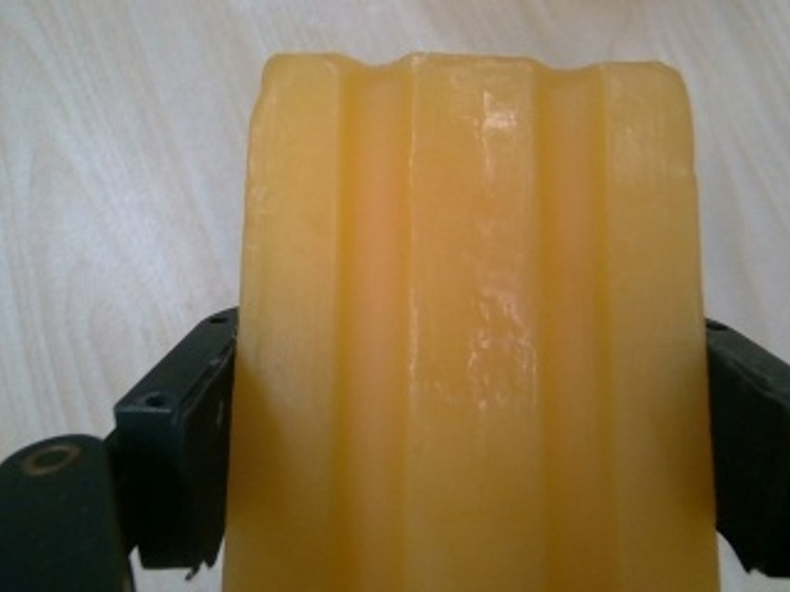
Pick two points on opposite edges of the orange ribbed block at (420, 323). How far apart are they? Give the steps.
Physical span ≈ 6.9 cm
Edge pixels: (243, 323), (702, 323)
Span in pixels = 702 − 243 = 459 px
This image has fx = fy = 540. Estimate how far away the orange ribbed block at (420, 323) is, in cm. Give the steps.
Depth = focal length × physical span ÷ span in pixels = 540 × 6.9 ÷ 459 = 8.1 cm
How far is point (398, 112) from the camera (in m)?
0.084
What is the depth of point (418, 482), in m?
0.074
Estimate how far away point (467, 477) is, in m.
0.075
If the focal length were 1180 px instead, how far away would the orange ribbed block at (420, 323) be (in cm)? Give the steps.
Depth = focal length × physical span ÷ span in pixels = 1180 × 6.9 ÷ 459 = 17.7 cm
